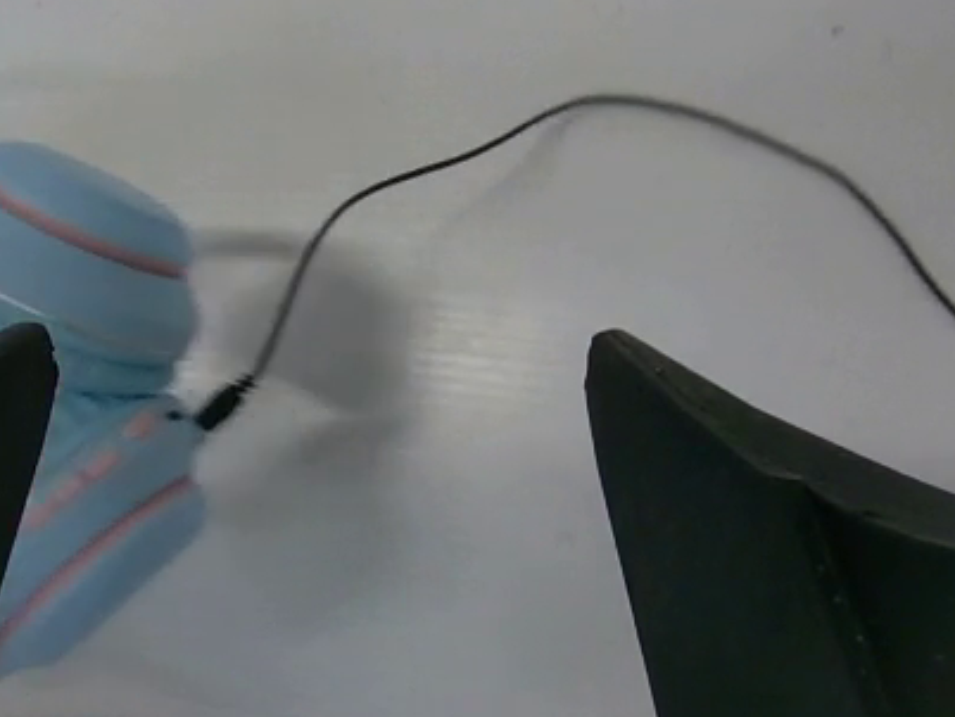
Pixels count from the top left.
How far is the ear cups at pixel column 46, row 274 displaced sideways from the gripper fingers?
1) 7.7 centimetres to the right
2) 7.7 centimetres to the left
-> 2
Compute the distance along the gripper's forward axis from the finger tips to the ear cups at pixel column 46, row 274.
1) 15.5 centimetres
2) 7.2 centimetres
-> 2
